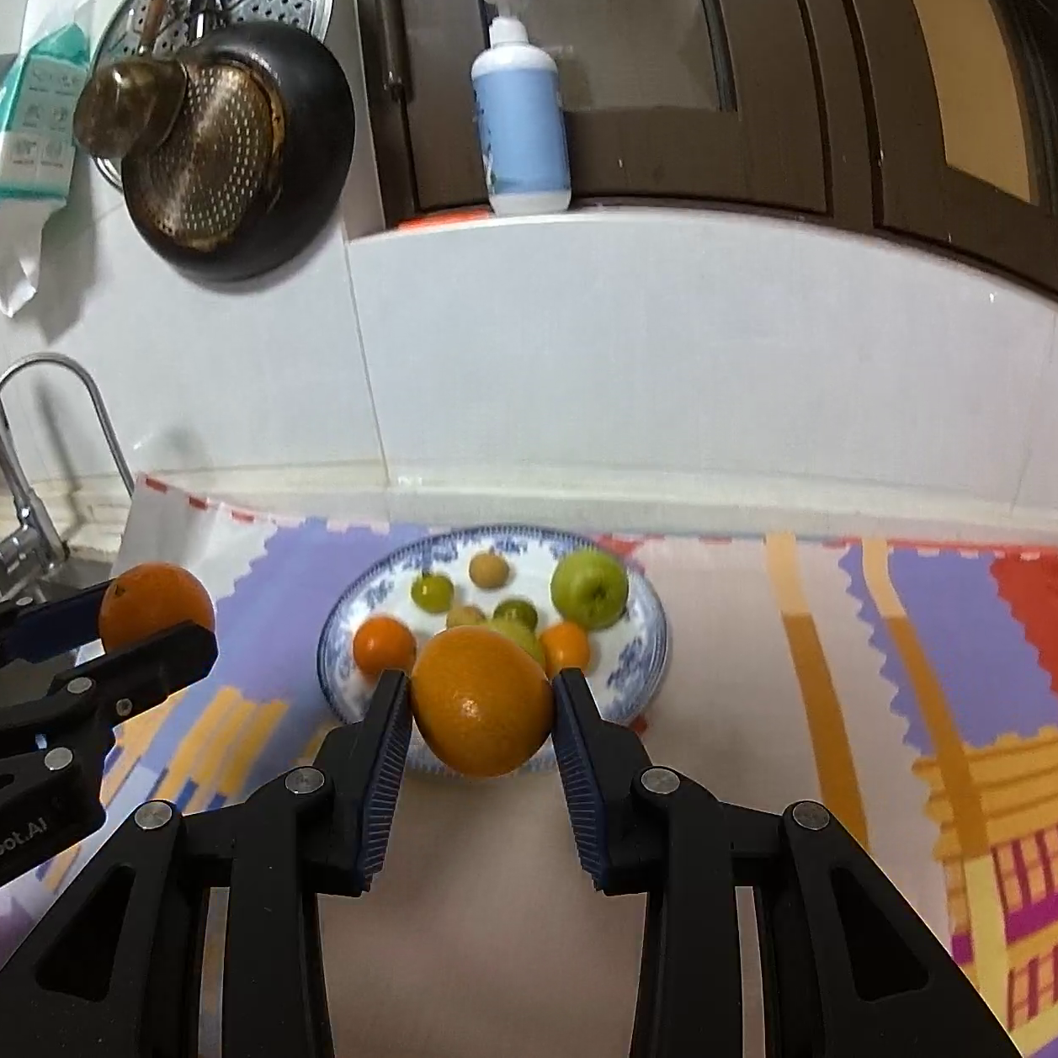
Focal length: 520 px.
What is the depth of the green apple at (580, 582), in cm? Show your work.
Real size ≈ 4.9 cm
Edges: (555, 568), (625, 607)
Size in pixels = √((625 − 555)² + (607 − 568)²) = 80 px
Distance = focal length × real size ÷ size in pixels = 520 × 4.9 ÷ 80 = 31.9 cm
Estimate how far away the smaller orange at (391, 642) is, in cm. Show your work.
Real size ≈ 3.7 cm
Edges: (353, 650), (414, 639)
Size in pixels = √((414 − 353)² + (650 − 639)²) = 62 px
Distance = focal length × real size ÷ size in pixels = 520 × 3.7 ÷ 62 = 31.0 cm
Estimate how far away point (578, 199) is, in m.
0.33
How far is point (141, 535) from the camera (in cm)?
39.4
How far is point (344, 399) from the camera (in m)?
0.40
